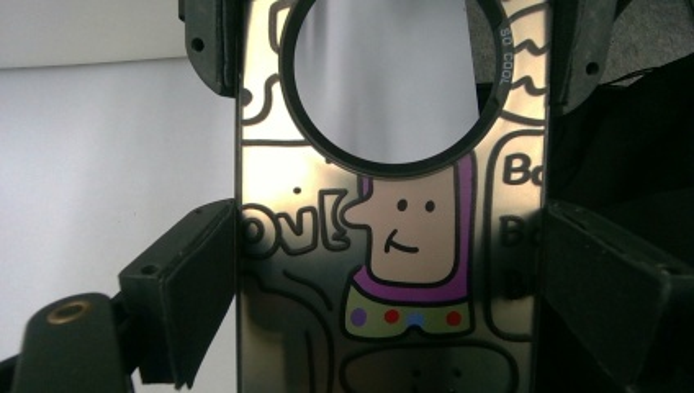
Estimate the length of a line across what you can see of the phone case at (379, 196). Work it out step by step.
True size ≈ 7.4 cm
Endpoints: (238, 196), (542, 196)
Apparent size = 542 − 238 = 304 px
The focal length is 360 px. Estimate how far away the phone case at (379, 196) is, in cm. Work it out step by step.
Distance = focal length × true size ÷ apparent size = 360 × 7.4 ÷ 304 = 8.8 cm
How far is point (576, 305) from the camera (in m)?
0.072
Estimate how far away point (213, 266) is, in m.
0.076
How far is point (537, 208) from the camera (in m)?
0.085
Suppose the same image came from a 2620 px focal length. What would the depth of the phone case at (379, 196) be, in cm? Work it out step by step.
Distance = focal length × true size ÷ apparent size = 2620 × 7.4 ÷ 304 = 63.8 cm
